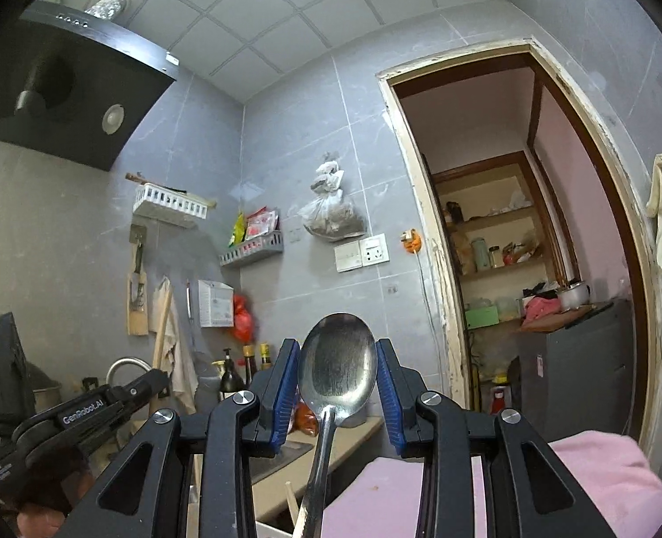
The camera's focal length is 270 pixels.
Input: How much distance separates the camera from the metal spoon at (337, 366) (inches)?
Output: approximately 4.3 in
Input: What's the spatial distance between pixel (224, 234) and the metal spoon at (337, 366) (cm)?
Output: approximately 106.8 cm
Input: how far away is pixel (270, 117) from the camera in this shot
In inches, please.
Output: approximately 46.3 in
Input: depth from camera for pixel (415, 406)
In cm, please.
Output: approximately 7.7 cm
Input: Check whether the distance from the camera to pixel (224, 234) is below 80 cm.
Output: no
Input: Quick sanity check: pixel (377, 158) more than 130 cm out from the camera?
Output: no
